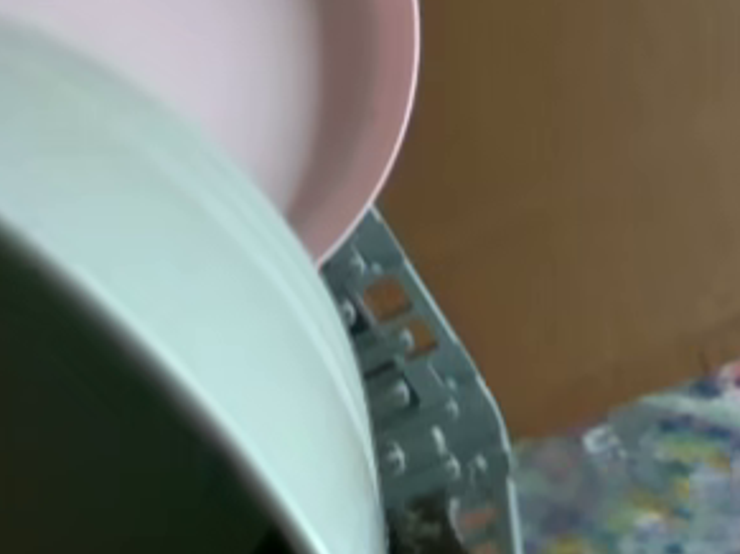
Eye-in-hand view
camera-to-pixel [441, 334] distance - 0.520 m
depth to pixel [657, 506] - 0.832 m
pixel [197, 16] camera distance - 0.256 m
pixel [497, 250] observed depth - 0.730 m
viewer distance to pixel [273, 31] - 0.262 m
